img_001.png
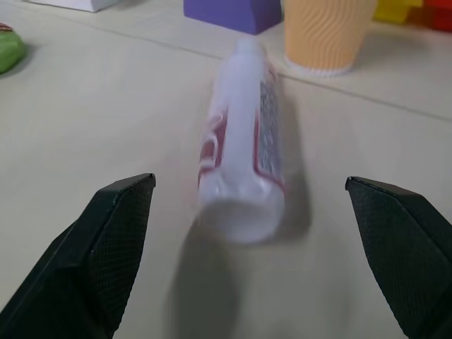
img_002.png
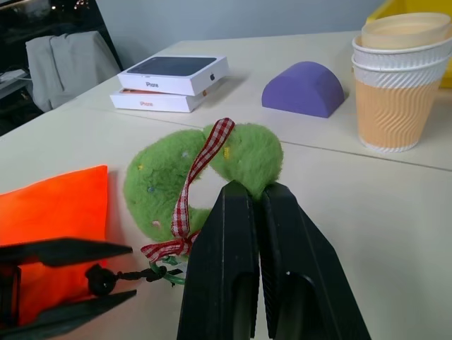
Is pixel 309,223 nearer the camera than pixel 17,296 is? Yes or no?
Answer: yes
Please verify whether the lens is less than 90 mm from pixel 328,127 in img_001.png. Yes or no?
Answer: no
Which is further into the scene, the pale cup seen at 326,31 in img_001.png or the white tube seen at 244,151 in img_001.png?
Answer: the pale cup
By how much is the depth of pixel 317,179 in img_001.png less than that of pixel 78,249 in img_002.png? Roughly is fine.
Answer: 37 mm
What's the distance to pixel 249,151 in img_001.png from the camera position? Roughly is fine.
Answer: 111 mm
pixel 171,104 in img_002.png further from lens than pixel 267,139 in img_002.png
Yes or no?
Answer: yes
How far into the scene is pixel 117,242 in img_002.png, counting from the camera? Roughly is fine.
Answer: 258 mm
